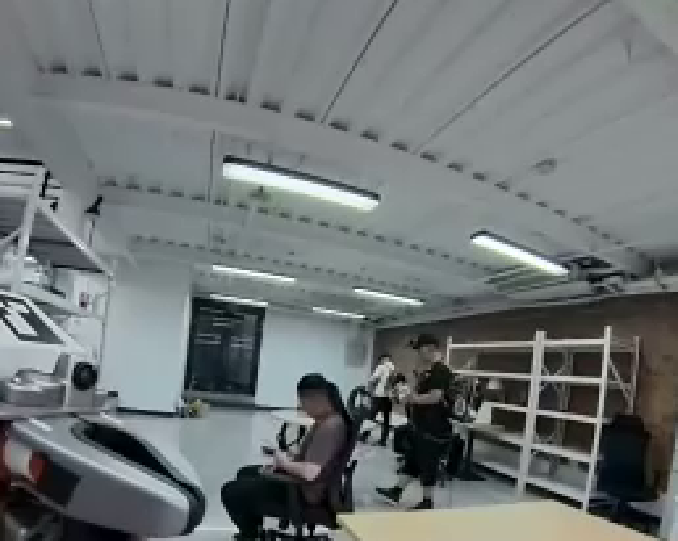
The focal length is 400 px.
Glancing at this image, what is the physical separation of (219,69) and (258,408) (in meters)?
4.599

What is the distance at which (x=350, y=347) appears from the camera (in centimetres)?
602.8

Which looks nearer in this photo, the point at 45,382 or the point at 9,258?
the point at 45,382

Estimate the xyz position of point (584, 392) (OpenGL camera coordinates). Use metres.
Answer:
(3.158, -1.429, -4.363)

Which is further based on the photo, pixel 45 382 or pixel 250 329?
pixel 250 329

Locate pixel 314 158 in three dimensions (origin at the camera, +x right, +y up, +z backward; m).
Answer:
(-0.212, 0.958, -3.439)

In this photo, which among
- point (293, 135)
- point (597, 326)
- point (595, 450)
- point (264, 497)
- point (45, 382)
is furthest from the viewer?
point (597, 326)

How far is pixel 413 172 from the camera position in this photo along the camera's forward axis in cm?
317.5

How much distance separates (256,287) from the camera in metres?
5.684

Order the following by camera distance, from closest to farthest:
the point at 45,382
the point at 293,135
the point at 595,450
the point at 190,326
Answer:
the point at 45,382
the point at 293,135
the point at 595,450
the point at 190,326

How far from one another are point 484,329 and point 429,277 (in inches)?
61.41

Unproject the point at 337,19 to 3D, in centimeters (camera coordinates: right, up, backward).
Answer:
(-1.1, 132.3, -200.8)

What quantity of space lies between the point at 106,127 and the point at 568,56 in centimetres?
332.7

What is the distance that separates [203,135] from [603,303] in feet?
16.090

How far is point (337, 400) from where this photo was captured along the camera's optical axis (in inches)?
83.90

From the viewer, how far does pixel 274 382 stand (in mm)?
5663

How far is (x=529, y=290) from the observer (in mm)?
5112

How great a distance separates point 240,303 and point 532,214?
3972mm

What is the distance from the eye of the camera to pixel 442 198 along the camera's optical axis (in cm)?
383.3

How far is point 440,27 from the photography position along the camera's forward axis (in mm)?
1949

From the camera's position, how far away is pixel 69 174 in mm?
3362

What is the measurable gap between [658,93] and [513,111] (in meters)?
0.877

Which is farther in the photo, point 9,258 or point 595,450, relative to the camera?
point 595,450
